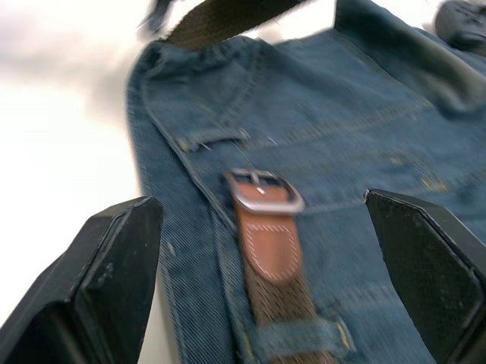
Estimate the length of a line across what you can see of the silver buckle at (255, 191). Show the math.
Real span: about 4.1 cm
Opposite edges: (231, 190), (299, 193)
Apparent span = sqrt((299 - 231)^2 + (193 - 190)^2) = 68 px
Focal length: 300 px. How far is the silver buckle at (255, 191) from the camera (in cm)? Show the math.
Depth = focal length * real span / apparent span = 300 * 4.1 / 68 = 18.1 cm
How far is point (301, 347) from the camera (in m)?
0.13
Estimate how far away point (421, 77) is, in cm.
30.8
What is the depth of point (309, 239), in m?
0.17
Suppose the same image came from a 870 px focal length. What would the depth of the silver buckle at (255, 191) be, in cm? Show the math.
Depth = focal length * real span / apparent span = 870 * 4.1 / 68 = 52.5 cm
